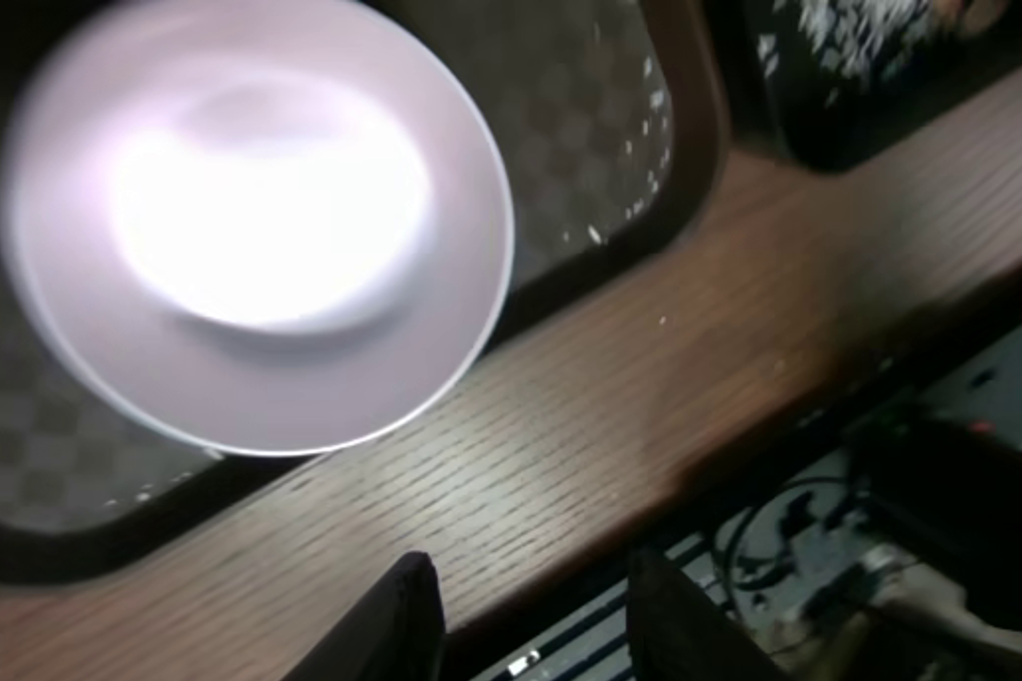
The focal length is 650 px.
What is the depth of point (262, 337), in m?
0.20
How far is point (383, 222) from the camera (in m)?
0.21
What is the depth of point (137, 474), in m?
0.21
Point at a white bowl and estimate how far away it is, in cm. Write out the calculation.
Position in the image: (254, 200)
Endpoints: (0, 227), (511, 227)
Size in pixels = 511 - 0 = 511 px
Real size ~ 14.0 cm
Depth = focal length * real size / size in pixels = 650 * 14.0 / 511 = 17.8 cm
